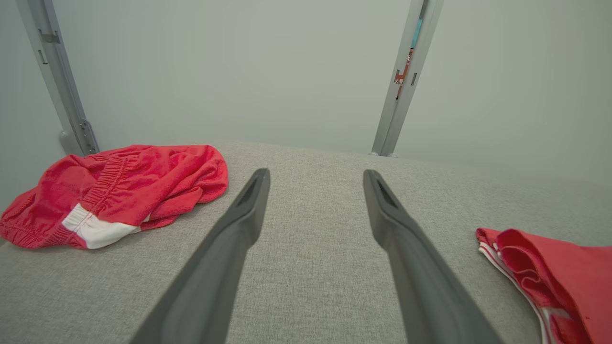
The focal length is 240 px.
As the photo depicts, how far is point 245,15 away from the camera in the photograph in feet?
1.955

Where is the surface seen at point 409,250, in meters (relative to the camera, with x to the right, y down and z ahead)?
(0.030, 0.025, 0.067)

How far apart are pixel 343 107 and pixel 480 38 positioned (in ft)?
1.300

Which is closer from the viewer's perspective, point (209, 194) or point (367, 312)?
point (367, 312)

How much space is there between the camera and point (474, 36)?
23.44 inches

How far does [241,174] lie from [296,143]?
433 mm

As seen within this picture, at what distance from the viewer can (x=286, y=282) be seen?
0.208 metres

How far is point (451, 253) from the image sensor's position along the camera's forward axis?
0.251 metres

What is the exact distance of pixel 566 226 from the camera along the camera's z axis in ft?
1.033

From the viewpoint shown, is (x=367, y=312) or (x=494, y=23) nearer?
(x=367, y=312)

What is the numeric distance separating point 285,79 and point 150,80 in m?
0.405

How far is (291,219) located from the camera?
0.894ft

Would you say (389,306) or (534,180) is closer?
(389,306)

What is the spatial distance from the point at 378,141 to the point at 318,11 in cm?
41.4

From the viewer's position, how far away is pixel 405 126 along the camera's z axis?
2.389 ft

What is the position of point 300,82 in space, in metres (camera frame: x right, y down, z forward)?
(-0.016, -0.238, 0.673)

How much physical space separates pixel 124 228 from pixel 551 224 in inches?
20.91

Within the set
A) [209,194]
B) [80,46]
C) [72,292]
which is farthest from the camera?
[80,46]

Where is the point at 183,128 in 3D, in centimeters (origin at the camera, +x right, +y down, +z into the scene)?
(-39.9, -11.9, 75.7)

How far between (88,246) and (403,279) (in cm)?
27.5

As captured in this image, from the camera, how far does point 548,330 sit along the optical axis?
18.3 centimetres

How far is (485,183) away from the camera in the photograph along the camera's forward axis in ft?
1.333

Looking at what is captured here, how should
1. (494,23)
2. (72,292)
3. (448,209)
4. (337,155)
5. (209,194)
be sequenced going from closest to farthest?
(72,292) < (209,194) < (448,209) < (337,155) < (494,23)
